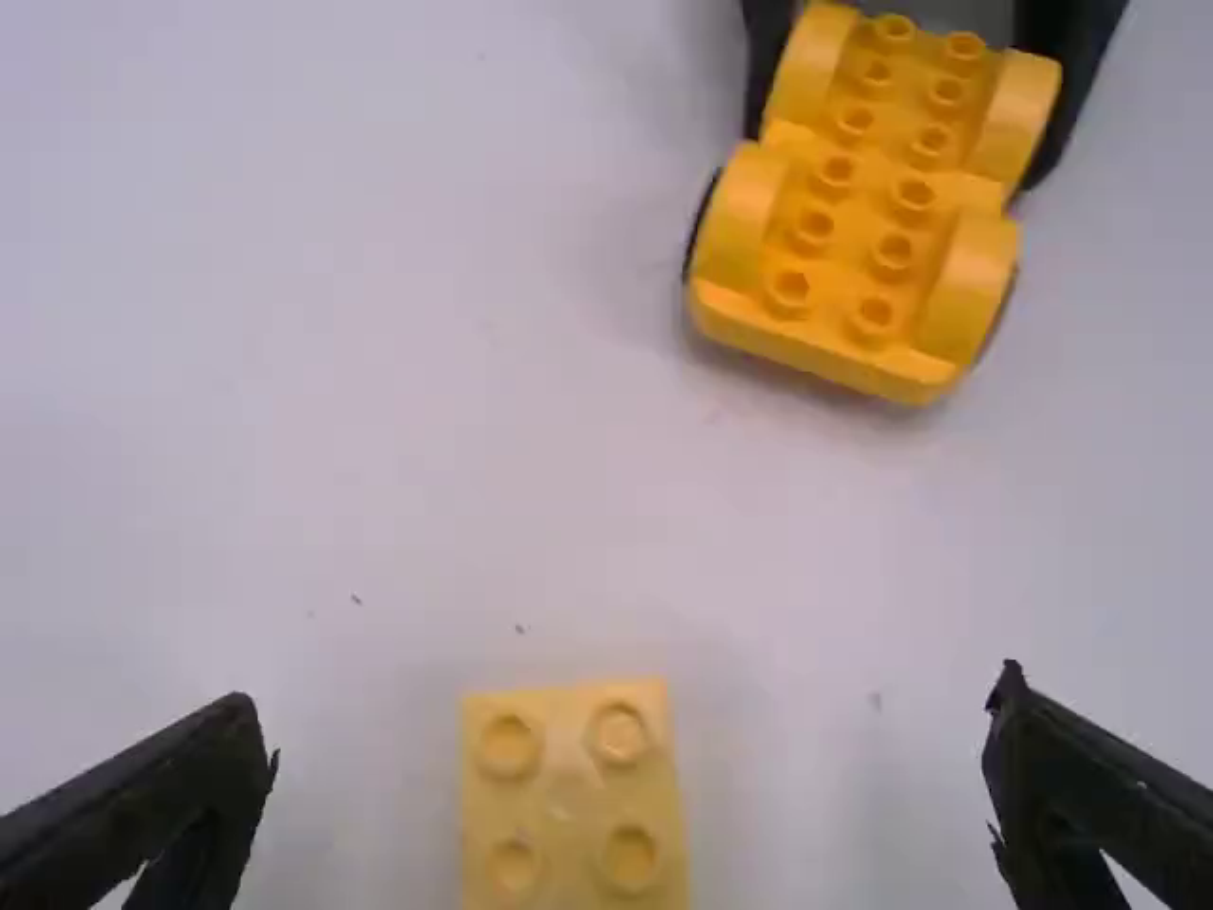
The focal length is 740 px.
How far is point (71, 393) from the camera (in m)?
0.160
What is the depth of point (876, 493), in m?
0.147
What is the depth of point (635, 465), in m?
0.150
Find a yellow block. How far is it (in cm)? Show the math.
Position in the image: (571, 787)
Edges: (463, 795), (677, 795)
Span in pixels = 677 - 463 = 214 px
True span ≈ 3.0 cm
Depth = focal length * true span / span in pixels = 740 * 3.0 / 214 = 10.4 cm
